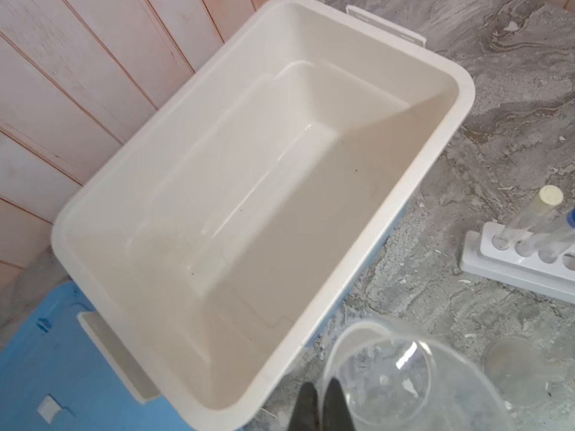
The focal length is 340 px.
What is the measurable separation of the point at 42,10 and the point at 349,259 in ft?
1.328

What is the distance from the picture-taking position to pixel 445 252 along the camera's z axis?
0.384 meters

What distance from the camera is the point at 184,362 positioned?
0.263 m

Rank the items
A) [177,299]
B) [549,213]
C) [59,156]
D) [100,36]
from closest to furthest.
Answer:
[549,213] → [177,299] → [100,36] → [59,156]

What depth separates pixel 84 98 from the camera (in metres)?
0.451

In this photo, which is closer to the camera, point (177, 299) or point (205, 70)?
point (205, 70)

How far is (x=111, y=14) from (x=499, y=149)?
1.656ft

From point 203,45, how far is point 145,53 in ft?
0.287

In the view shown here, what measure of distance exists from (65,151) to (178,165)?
0.677 ft

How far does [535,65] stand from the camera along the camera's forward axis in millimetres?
442

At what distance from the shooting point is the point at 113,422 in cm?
40.7

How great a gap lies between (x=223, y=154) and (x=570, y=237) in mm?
345

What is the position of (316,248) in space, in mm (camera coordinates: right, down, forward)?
(38, 38, 422)

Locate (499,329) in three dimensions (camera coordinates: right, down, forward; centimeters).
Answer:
(22.8, 11.4, 34.3)

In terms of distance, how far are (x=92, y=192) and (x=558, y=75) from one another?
1.909 ft

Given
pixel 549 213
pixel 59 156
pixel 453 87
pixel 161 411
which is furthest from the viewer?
pixel 59 156

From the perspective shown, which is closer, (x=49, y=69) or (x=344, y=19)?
(x=344, y=19)

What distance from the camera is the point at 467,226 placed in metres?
0.389

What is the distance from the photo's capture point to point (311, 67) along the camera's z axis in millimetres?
404

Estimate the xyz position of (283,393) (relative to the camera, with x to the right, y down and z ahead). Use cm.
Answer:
(-0.2, 18.1, 37.6)

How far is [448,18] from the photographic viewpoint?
0.508m

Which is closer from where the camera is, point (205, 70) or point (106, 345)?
point (106, 345)

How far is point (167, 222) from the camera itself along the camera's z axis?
39.3 centimetres
